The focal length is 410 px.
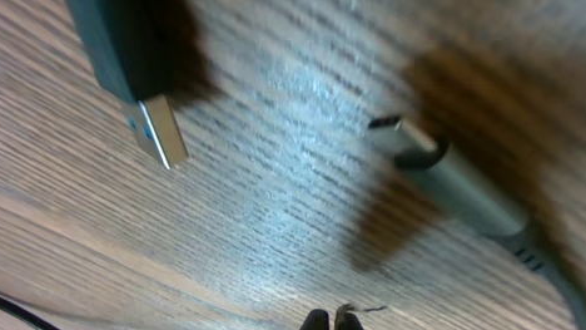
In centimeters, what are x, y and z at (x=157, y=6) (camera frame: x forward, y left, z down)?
(6.8, 2.1, -2.5)

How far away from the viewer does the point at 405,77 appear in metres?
0.060

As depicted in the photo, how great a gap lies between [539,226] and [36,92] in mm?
105

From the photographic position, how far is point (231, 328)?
150 mm

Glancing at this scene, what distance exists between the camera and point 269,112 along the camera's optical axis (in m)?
0.074

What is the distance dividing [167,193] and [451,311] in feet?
0.251

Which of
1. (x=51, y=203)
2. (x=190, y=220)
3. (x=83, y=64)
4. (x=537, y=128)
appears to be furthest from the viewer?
(x=51, y=203)

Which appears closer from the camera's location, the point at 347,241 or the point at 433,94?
the point at 433,94

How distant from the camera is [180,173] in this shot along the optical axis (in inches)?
3.76

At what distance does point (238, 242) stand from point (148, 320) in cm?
9.2

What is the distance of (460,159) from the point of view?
0.202 ft

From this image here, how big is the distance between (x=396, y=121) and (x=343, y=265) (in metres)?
0.046

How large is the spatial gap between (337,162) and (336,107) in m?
0.012

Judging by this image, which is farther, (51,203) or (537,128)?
(51,203)

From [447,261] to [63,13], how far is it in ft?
0.286

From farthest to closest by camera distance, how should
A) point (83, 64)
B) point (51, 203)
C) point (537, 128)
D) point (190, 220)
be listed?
point (51, 203), point (190, 220), point (83, 64), point (537, 128)

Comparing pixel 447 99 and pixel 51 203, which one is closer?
pixel 447 99

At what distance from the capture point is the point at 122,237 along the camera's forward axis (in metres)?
0.128

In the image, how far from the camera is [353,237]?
89 mm

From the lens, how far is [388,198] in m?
0.078

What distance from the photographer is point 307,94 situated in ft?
0.225

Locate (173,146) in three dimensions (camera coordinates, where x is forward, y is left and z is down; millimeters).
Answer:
(72, 20, -3)

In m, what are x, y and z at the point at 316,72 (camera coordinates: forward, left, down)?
(0.065, -0.004, -0.015)
